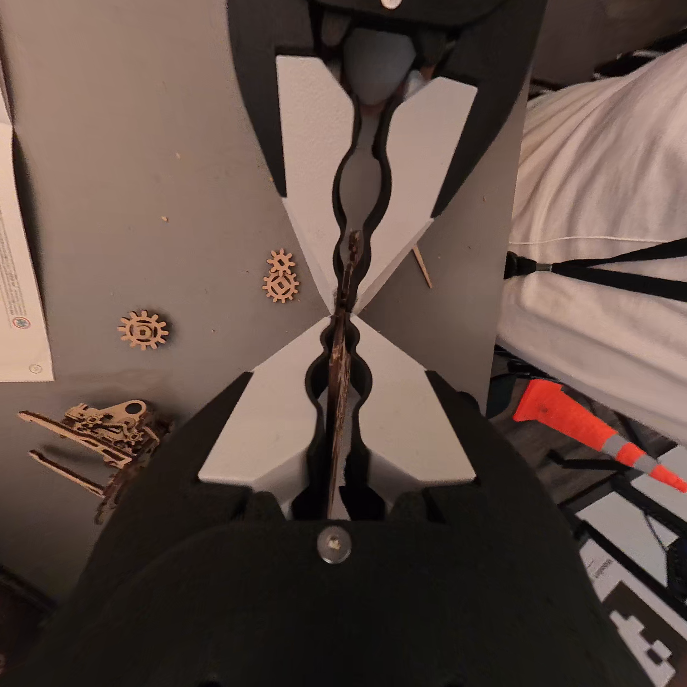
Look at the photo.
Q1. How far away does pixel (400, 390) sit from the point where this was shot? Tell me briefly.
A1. Pixel (400, 390) is at a depth of 0.088 meters.

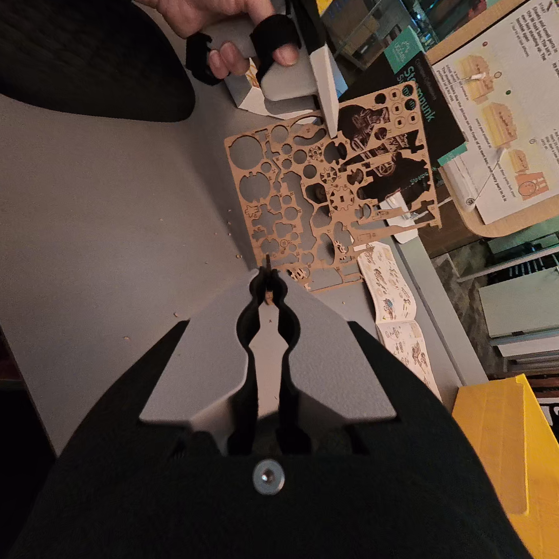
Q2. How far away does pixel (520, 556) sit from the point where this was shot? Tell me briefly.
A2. Pixel (520, 556) is at a depth of 0.043 meters.

